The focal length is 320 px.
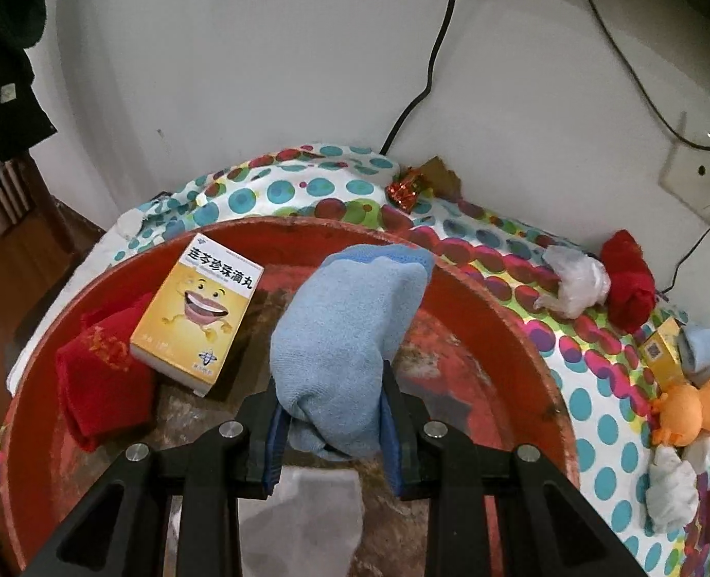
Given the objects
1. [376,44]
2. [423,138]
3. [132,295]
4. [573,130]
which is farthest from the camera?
[423,138]

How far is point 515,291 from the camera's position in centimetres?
23.9

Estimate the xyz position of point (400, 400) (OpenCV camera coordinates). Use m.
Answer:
(0.014, 0.034, 0.092)

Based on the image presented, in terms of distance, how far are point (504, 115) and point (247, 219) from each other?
0.25 meters

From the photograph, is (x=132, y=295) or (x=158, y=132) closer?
(x=132, y=295)

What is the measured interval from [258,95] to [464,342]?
14.90 inches

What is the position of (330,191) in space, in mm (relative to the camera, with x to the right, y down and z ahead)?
(-21, -86, 272)

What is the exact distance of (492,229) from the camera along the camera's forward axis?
292 millimetres

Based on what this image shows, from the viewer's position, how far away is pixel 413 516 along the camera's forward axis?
0.429 feet

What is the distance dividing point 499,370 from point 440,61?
0.887ft

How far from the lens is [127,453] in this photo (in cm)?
5.7

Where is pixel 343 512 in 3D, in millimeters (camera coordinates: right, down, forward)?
(-3, 87, 101)

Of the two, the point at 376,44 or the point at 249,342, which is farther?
the point at 376,44

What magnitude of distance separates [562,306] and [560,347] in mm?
32

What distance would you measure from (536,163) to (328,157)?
0.21 meters

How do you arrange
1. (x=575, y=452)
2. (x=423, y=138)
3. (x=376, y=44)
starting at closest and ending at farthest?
(x=575, y=452) < (x=376, y=44) < (x=423, y=138)

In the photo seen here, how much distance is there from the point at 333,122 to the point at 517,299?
0.28m

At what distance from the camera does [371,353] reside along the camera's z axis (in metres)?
0.10

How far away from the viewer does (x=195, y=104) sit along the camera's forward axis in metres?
0.40

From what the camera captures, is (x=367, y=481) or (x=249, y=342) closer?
(x=367, y=481)

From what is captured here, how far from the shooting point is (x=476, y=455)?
0.07 metres

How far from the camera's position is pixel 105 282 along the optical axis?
170 millimetres

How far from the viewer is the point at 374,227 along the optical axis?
0.26m
